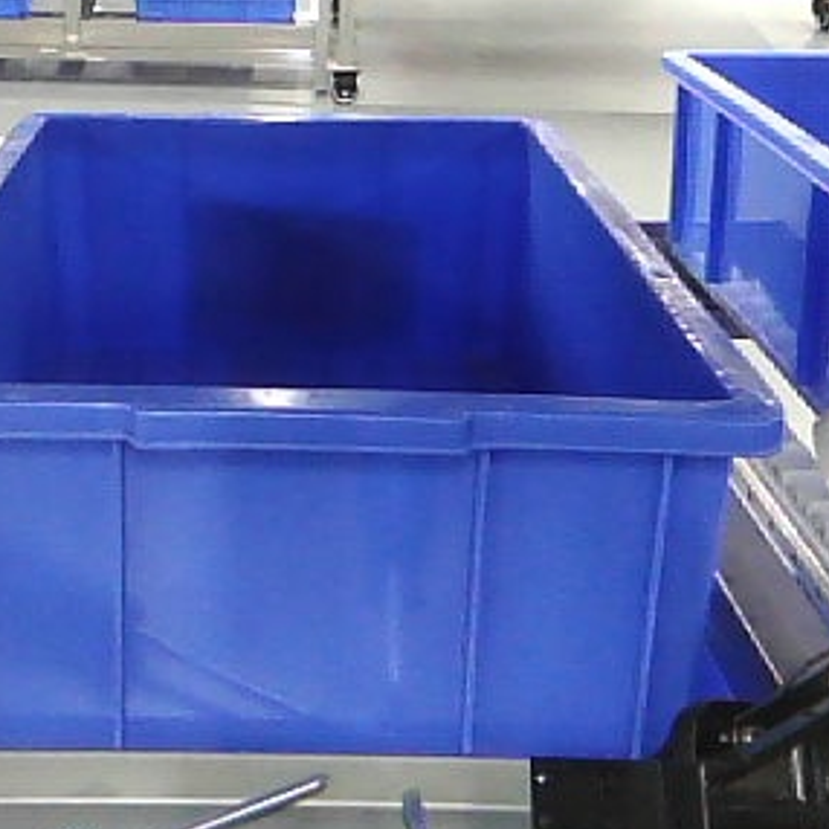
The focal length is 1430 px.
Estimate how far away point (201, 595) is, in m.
0.555
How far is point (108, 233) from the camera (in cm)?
97.7
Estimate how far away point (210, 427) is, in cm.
50.9
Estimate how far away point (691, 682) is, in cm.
56.4
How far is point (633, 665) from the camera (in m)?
0.559
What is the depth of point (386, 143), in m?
0.959
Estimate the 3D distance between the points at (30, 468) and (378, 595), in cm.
14.3
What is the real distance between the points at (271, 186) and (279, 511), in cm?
44.8
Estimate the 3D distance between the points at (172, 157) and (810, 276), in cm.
41.9
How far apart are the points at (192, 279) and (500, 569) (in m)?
0.471
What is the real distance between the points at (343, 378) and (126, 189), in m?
0.195
